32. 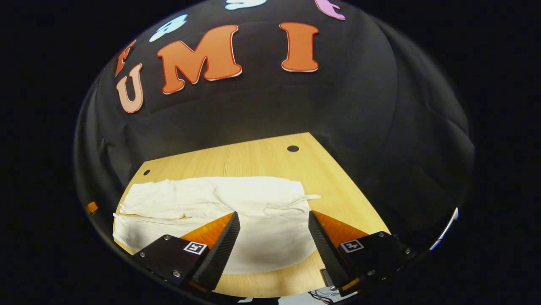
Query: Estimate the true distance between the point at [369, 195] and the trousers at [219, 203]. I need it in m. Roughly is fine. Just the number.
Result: 0.78
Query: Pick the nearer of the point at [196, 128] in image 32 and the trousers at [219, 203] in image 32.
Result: trousers at [219, 203] in image 32
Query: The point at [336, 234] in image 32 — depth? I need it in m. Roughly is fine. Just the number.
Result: 0.09
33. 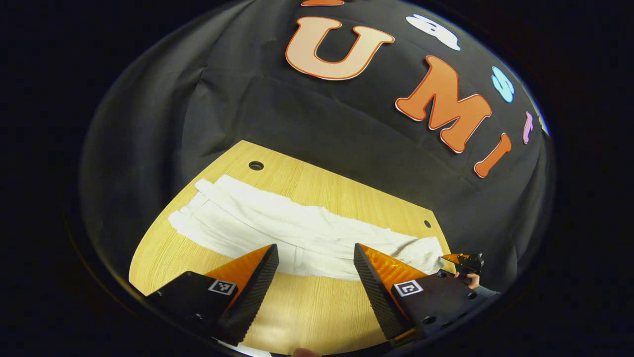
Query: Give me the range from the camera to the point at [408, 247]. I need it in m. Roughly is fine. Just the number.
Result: 0.41
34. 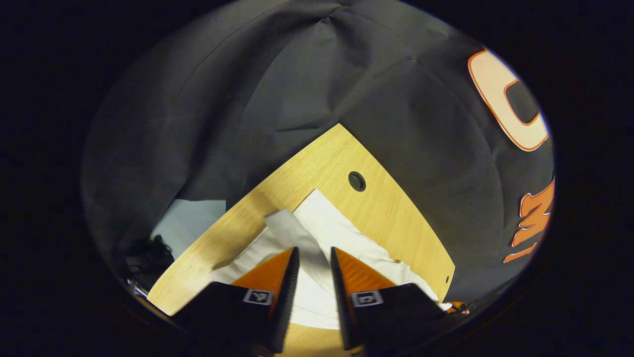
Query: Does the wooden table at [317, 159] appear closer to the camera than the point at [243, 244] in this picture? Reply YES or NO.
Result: NO
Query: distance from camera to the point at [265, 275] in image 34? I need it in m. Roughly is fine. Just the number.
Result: 0.09
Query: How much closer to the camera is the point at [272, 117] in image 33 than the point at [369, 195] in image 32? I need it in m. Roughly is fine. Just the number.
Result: 0.09
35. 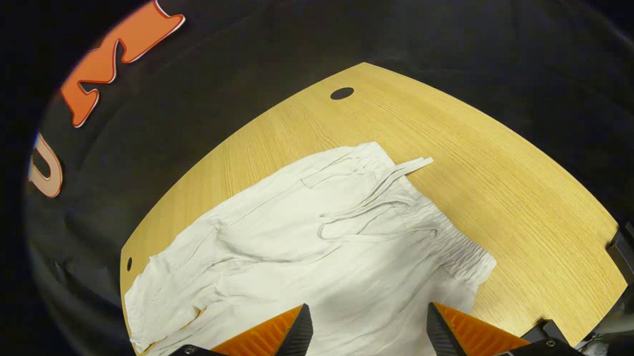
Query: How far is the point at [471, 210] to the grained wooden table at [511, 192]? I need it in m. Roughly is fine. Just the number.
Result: 0.06
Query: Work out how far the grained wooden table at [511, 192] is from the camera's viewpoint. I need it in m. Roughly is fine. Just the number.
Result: 0.20
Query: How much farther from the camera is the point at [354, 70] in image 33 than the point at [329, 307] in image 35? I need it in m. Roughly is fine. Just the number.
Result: 0.14
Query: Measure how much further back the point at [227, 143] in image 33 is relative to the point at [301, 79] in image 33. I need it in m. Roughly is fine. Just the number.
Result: 0.16
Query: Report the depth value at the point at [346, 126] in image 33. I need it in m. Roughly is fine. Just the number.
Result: 0.52
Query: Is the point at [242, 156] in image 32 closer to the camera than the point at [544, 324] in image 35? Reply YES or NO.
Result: NO
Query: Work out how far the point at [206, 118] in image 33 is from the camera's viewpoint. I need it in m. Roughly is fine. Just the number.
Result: 0.46
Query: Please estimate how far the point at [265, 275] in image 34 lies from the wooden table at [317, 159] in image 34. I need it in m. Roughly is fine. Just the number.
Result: 0.29
